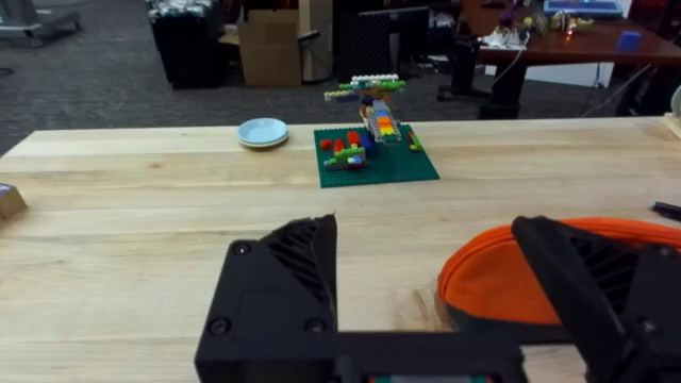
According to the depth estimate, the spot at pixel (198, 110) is 9.3 ft from the camera.
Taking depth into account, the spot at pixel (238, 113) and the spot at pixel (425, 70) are 5.9 ft apart.
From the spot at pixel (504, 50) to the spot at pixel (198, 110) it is 7.2 ft.
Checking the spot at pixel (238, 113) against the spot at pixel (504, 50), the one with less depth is the spot at pixel (504, 50).
